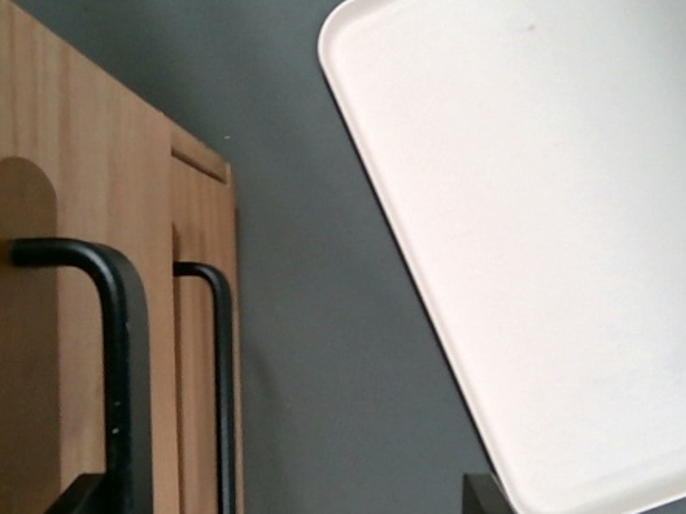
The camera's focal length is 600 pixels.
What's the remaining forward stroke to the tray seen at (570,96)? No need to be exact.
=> 26 cm.
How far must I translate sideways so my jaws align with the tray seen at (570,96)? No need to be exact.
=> Right: 18 cm.
